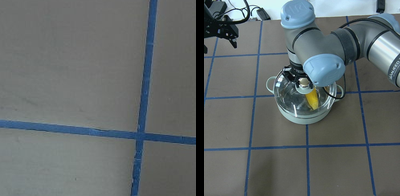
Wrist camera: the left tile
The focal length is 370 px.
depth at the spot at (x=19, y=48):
0.492 meters.
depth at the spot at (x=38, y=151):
0.496 meters.
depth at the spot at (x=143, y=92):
0.484 meters.
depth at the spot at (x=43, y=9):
0.488 meters.
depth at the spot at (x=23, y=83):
0.494 meters.
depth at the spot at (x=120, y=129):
0.488 meters.
